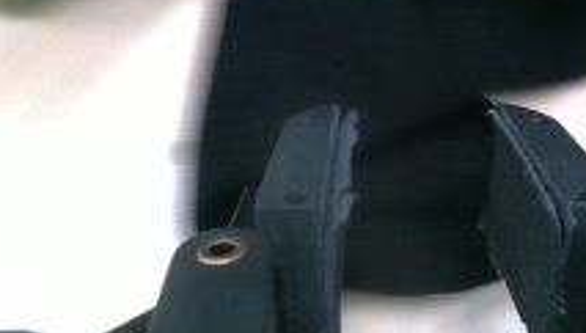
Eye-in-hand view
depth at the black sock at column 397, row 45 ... 6.6 inches.
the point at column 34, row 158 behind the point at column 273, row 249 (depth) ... 2.6 inches.
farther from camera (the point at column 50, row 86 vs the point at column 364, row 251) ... The point at column 50, row 86.
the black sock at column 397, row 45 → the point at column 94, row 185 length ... 3.4 inches.
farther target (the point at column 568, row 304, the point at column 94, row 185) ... The point at column 94, row 185.
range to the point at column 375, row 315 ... 5.3 inches.
